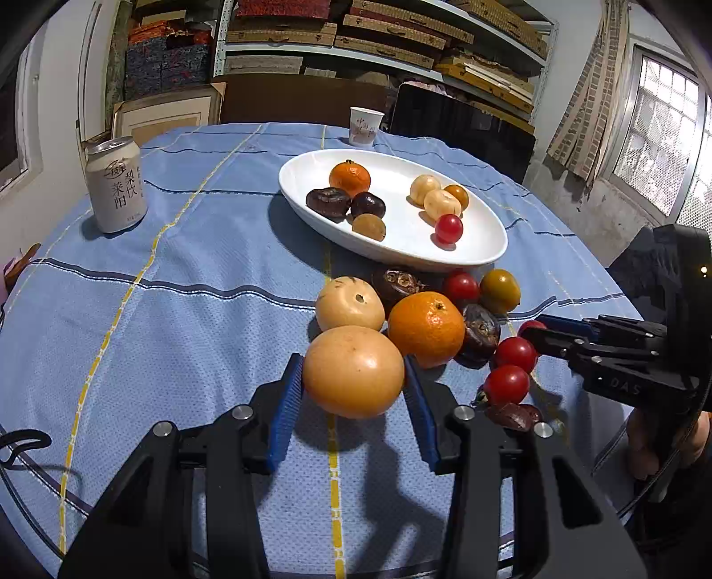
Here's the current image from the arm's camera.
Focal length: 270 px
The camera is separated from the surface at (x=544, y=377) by 0.171 metres.
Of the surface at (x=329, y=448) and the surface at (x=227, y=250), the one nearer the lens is the surface at (x=329, y=448).
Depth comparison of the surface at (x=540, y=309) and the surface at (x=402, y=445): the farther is the surface at (x=540, y=309).
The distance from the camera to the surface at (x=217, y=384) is 0.128 metres.
